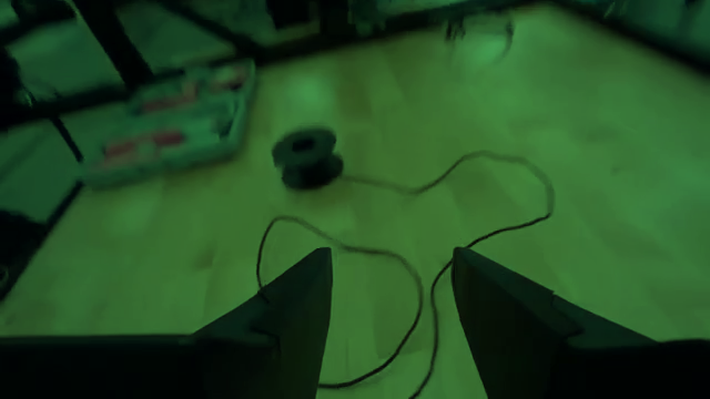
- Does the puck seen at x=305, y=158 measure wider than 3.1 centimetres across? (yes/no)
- Yes
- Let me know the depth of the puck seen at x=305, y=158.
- Along the camera's viewing axis, the puck seen at x=305, y=158 is 34.9 centimetres out.
